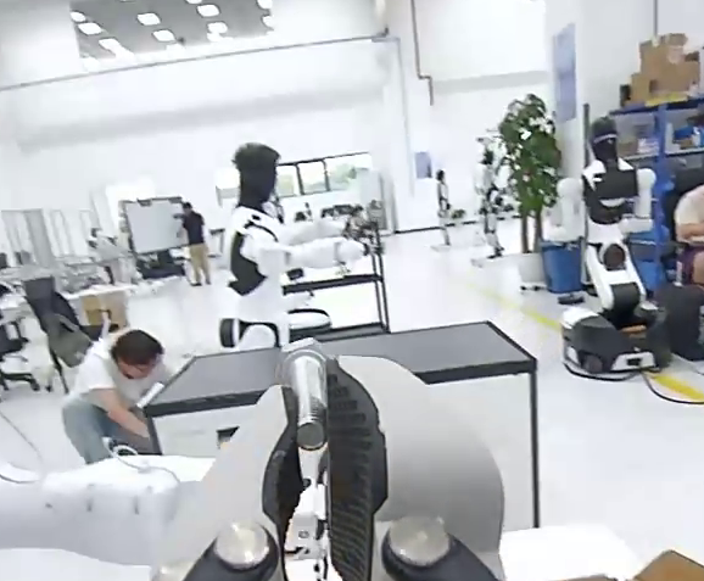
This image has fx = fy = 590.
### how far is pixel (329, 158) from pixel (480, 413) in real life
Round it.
5.8m

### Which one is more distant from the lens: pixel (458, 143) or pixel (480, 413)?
pixel (458, 143)

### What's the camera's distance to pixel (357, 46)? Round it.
6.7m

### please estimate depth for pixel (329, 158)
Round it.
6.7m

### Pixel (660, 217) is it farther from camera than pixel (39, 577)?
yes

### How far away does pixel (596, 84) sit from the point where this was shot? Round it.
4.2m

